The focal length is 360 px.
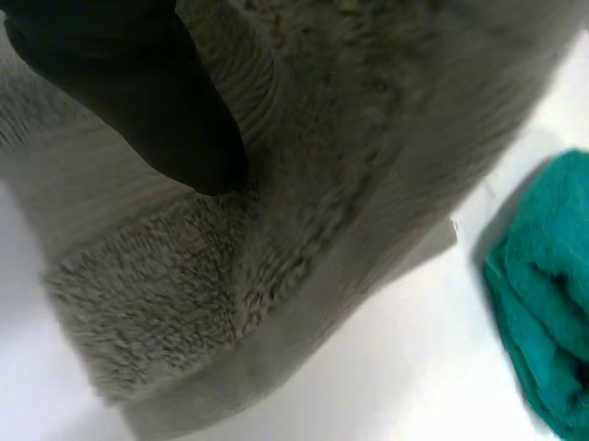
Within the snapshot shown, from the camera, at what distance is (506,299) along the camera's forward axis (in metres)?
0.252

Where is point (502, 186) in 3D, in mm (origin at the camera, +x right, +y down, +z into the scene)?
(183, -26, 311)

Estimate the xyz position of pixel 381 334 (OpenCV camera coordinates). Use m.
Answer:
(0.055, 0.071, 0.220)

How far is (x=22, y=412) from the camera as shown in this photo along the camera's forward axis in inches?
5.39

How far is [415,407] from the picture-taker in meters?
0.224

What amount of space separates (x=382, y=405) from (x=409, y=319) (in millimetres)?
55

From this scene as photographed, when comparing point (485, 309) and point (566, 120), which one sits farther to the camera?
point (566, 120)

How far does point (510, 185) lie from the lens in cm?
31.8

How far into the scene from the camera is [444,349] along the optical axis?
0.798ft

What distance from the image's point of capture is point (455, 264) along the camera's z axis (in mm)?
262

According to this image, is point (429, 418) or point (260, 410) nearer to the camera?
point (260, 410)

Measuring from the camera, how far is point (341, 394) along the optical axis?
20.0 centimetres

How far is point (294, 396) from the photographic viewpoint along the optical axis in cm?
18.5

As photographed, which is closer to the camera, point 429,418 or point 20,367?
point 20,367

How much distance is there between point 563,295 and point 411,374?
10.8 centimetres

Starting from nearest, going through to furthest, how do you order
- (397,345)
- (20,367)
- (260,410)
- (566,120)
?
1. (20,367)
2. (260,410)
3. (397,345)
4. (566,120)

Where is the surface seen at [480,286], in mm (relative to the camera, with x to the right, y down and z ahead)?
(143, 52, 272)

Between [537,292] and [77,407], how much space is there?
0.262 m

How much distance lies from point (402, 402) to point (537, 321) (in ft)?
0.373

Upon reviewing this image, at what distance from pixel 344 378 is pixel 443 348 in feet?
0.272

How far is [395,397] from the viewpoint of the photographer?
0.218 m

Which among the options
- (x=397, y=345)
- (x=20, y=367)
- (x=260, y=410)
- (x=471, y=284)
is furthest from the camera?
(x=471, y=284)

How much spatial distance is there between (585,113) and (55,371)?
0.576m
